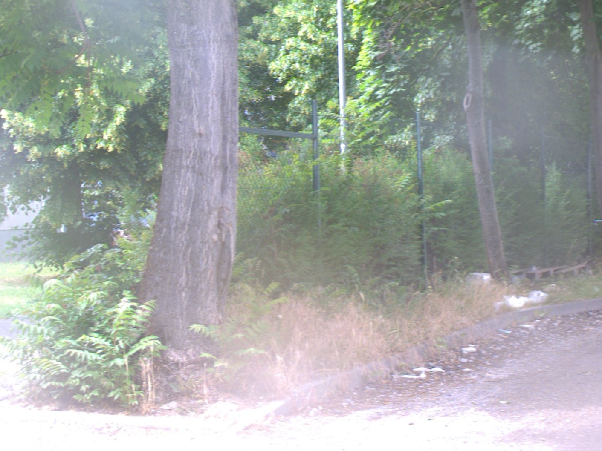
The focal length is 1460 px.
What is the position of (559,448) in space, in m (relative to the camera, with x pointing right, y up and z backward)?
(1.47, -1.26, -8.31)

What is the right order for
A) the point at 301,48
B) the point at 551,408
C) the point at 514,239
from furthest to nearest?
the point at 301,48, the point at 514,239, the point at 551,408

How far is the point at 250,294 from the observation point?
11.0 m

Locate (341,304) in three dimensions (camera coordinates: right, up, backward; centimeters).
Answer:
(30, -57, -1071)

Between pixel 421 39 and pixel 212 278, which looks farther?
pixel 421 39

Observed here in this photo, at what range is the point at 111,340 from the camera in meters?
9.63

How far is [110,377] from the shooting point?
9308mm

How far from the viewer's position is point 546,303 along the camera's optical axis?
14969 millimetres

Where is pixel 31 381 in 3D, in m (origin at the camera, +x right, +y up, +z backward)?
(-1.81, -1.04, -9.85)

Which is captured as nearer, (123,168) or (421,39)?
(421,39)

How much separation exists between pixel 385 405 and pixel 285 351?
0.79 metres

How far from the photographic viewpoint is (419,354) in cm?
1132

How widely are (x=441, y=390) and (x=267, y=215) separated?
228 centimetres

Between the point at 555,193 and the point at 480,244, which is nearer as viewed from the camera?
the point at 480,244

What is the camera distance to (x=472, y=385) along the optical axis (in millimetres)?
10683

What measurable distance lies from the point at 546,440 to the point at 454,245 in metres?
7.71

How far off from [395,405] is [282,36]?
17.5 m

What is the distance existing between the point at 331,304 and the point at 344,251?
6.66 ft

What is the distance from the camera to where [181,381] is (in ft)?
31.2

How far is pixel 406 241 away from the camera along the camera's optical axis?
14304 mm

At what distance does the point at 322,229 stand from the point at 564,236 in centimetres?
815

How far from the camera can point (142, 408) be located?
915cm

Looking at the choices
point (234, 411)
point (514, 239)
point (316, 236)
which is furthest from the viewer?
point (514, 239)
